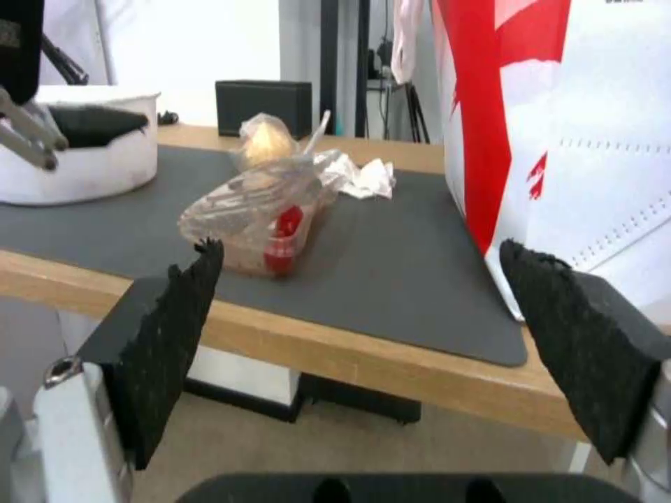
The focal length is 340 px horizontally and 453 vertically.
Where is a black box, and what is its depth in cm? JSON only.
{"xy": [241, 98], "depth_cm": 78.5}
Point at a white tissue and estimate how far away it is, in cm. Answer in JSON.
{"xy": [371, 180], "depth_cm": 46.6}
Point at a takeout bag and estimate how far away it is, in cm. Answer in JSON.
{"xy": [556, 91], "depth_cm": 20.8}
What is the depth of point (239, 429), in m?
1.144
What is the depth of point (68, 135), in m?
0.221
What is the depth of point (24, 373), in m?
1.137
